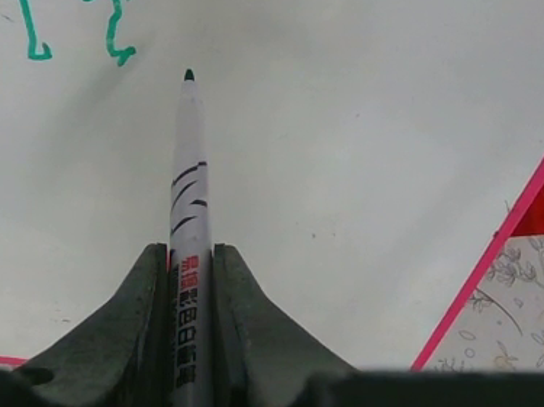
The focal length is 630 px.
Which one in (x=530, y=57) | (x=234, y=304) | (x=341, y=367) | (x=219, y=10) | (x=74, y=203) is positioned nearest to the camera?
(x=341, y=367)

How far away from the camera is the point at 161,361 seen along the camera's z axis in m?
0.10

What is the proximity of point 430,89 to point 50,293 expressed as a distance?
0.667 ft

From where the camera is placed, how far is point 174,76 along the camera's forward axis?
229 mm

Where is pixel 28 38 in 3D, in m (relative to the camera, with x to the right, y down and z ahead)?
(-0.087, -0.059, 0.213)

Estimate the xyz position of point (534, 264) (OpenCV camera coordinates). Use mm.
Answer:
(175, 41, 449)

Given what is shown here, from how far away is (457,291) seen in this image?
0.32 metres

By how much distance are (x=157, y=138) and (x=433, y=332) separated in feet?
0.60

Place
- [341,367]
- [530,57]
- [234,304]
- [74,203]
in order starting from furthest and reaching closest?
1. [74,203]
2. [530,57]
3. [234,304]
4. [341,367]

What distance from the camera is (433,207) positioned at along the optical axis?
28.3cm

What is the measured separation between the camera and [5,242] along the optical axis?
0.28m

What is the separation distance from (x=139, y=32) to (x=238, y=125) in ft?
0.18

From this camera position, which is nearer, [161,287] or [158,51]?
[161,287]

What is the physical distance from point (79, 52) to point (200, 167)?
3.87 inches

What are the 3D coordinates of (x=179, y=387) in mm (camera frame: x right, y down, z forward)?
(-16, 31, 106)

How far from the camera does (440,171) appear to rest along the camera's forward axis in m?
0.27

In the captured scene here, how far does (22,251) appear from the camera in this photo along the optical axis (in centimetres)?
28.6

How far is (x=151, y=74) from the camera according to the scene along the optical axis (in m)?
0.23

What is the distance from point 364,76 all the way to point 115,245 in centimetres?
13.6

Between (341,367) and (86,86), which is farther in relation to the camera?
(86,86)

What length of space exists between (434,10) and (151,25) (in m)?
0.10

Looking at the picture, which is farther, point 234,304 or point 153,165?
point 153,165

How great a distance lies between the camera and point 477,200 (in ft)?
0.93
